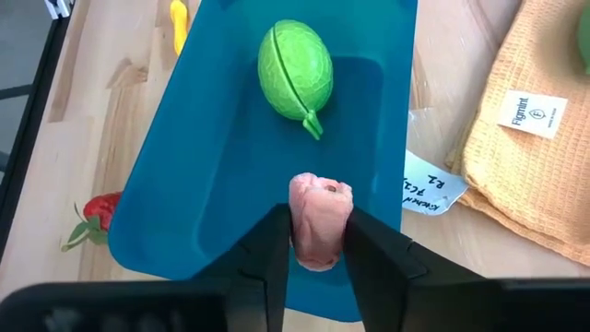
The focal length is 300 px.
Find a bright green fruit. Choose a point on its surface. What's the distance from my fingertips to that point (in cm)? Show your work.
Where the fingertips would meet: at (323, 216), depth ≈ 10.9 cm
Bright green fruit: at (295, 67), depth ≈ 17.9 cm
Ahead = object depth - fingertip depth = 17.9 - 10.9 = 7.0 cm
Right of the fingertips ≈ -1.0 cm
Down from the fingertips ≈ -7.6 cm
Distance = √(ahead² + right² + down²) = √(7.0² + (-1.0)² + (-7.6)²) = 10.4 cm
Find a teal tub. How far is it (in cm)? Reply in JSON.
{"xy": [183, 184], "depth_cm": 18.0}
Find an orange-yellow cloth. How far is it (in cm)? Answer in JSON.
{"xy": [525, 175], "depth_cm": 17.2}
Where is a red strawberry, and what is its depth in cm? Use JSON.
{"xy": [97, 211], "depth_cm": 18.2}
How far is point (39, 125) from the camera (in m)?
0.257
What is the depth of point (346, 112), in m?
0.213
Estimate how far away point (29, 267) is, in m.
0.208
